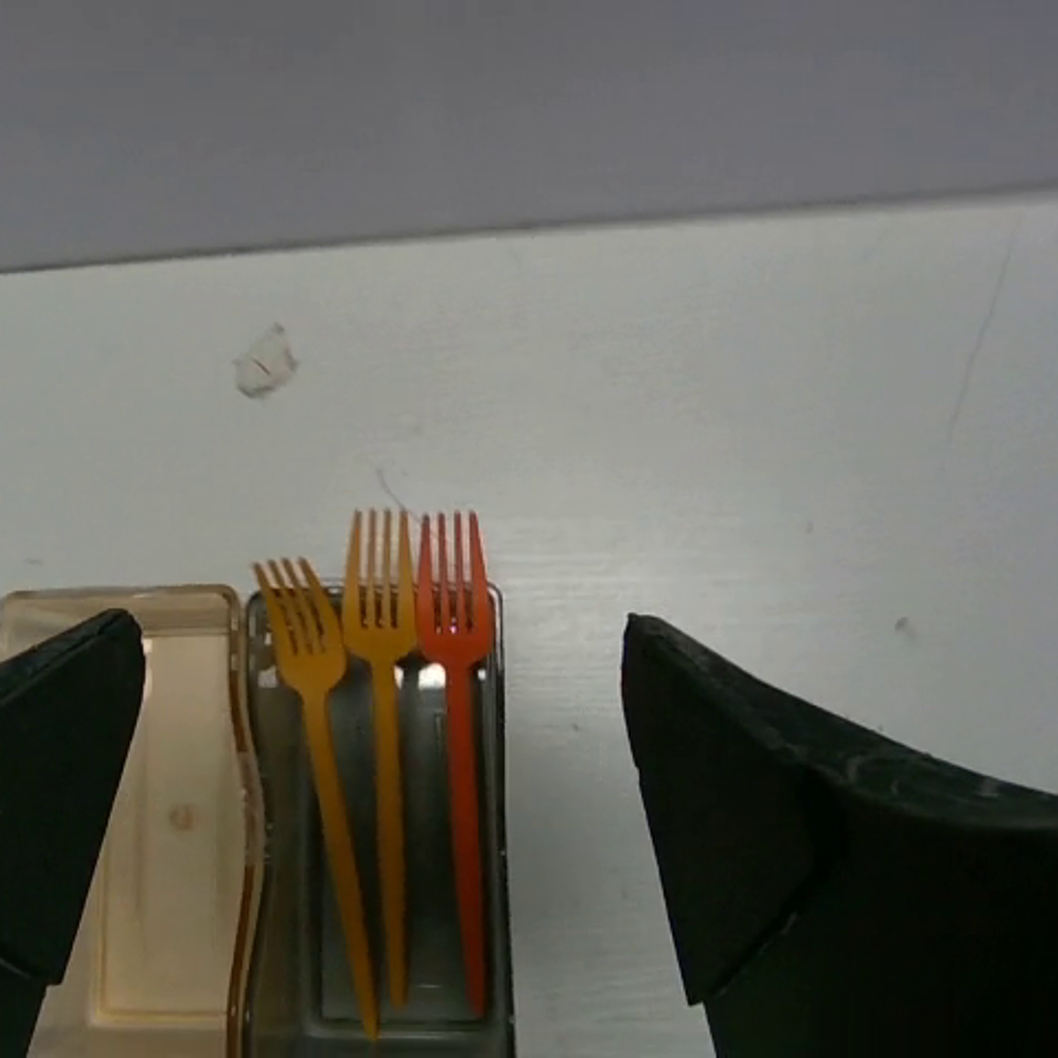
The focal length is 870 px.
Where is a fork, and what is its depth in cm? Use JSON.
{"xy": [452, 600], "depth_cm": 26.5}
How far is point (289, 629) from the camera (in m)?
0.27
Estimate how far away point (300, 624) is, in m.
0.27
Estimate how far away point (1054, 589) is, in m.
0.31
